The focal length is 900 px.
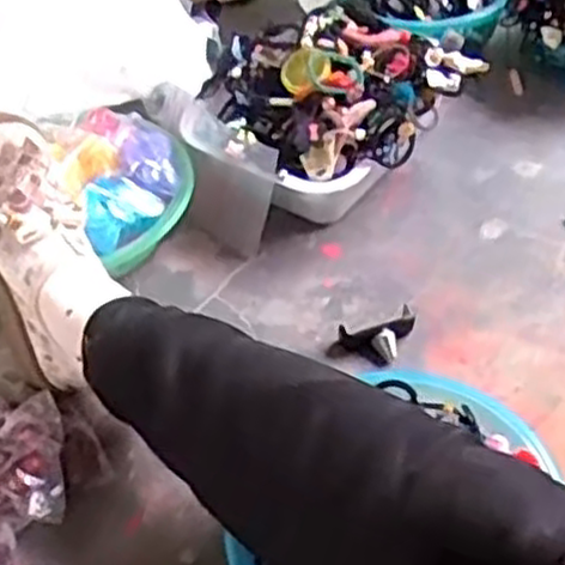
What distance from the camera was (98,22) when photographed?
1.080 metres

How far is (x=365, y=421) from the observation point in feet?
1.733

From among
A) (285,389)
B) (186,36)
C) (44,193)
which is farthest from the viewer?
(186,36)

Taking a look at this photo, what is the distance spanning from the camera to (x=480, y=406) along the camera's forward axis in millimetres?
661

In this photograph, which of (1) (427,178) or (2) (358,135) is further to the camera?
(1) (427,178)

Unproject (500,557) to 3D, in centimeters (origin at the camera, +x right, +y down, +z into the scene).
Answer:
(10.8, 13.6, 44.6)

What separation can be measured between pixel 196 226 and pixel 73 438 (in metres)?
0.272

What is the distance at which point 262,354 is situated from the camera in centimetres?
61.4

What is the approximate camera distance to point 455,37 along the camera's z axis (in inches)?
38.54

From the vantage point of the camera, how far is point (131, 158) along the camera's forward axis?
0.854 meters

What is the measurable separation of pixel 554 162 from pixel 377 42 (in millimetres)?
231

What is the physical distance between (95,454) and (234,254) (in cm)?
26.0

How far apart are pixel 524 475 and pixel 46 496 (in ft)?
1.220

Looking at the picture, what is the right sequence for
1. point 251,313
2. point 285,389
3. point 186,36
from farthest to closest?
point 186,36 > point 251,313 > point 285,389

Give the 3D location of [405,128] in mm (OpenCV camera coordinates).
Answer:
(119, -149, 859)

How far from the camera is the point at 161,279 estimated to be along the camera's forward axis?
0.873 metres

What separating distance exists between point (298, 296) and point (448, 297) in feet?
0.459

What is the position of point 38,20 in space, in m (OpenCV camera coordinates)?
(-0.282, -0.304, 1.049)

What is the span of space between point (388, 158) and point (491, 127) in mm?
193

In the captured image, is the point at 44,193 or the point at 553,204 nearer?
the point at 44,193

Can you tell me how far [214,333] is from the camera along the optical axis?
0.653 m

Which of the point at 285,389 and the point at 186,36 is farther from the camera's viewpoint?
the point at 186,36

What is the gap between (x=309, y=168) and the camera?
86.4cm
